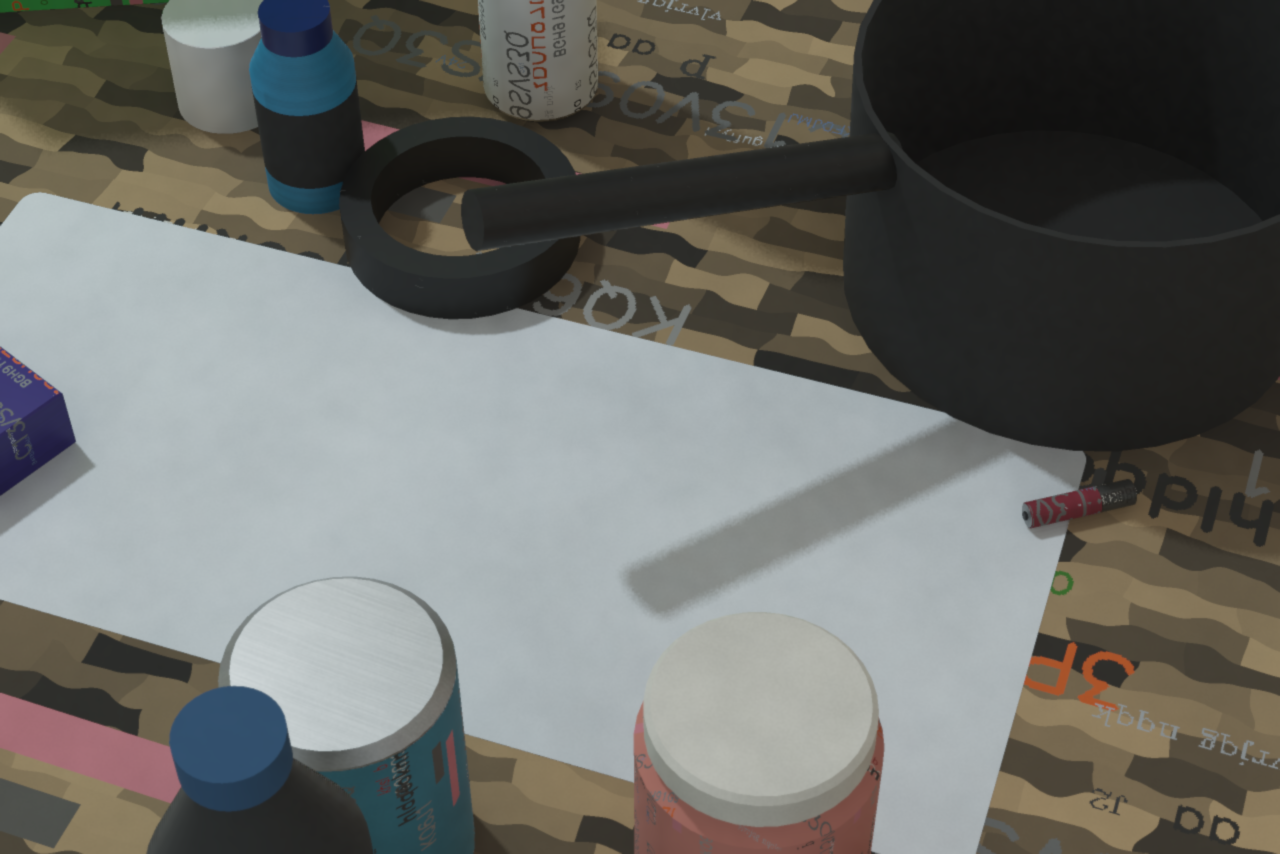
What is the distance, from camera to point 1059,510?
882mm

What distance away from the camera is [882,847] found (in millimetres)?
792

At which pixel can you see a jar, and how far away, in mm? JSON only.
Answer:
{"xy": [757, 743], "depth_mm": 663}

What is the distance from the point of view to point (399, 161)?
1.001 meters

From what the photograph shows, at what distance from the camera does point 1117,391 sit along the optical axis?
886 mm

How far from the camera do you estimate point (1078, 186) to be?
1.013 meters

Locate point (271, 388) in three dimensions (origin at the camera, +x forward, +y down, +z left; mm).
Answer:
(938, -16, 151)

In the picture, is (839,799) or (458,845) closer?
(839,799)

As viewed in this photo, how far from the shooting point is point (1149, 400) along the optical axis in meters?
0.892

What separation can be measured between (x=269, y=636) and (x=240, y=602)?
15.1 cm

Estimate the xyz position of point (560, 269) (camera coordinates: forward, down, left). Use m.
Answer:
(0.976, -0.067, 0.034)

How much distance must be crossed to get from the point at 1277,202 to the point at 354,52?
0.429 meters

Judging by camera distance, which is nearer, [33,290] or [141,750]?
[141,750]

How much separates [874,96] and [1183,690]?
283mm

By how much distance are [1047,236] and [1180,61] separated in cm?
20.3

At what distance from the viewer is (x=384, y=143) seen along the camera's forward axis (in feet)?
3.292

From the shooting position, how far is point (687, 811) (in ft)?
2.191

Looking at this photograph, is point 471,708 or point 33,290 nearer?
point 471,708
